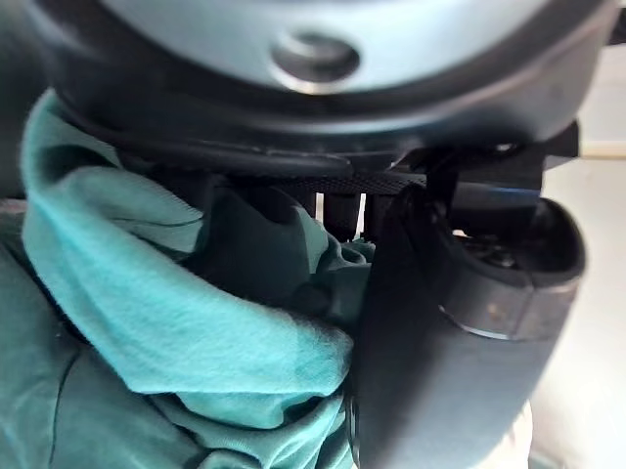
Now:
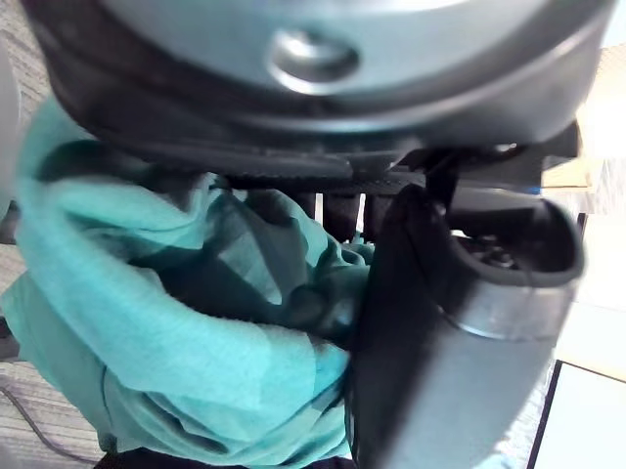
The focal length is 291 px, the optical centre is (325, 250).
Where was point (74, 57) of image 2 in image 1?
on the gripper
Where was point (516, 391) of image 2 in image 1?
on the gripper
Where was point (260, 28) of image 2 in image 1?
moved
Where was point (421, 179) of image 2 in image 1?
on the gripper
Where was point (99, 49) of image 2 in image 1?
on the gripper
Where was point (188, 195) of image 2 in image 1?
moved
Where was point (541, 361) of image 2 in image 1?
on the gripper
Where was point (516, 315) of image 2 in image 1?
moved
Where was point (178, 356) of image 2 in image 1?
moved
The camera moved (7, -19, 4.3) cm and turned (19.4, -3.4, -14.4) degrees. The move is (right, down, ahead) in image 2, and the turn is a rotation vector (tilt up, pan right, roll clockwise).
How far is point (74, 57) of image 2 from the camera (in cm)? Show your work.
In image 1: it moves with the camera, so can't triangulate
Depth ≈ 4.2 cm
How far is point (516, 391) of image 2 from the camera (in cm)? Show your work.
In image 1: it moves with the camera, so can't triangulate
Depth ≈ 5.4 cm
